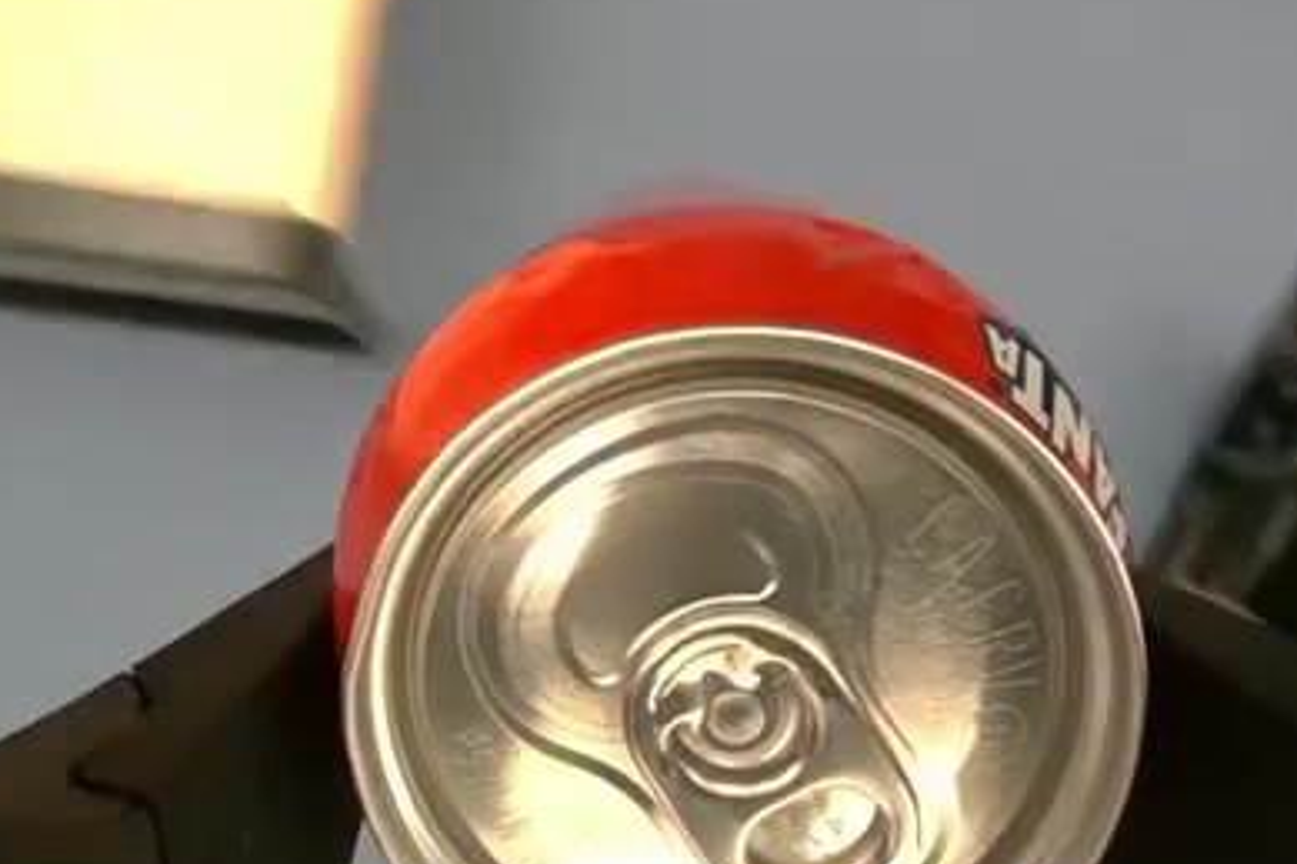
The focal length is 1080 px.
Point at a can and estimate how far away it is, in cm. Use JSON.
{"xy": [738, 595], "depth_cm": 8.2}
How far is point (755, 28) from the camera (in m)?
0.420
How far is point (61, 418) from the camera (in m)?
0.359
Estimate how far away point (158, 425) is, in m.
0.367
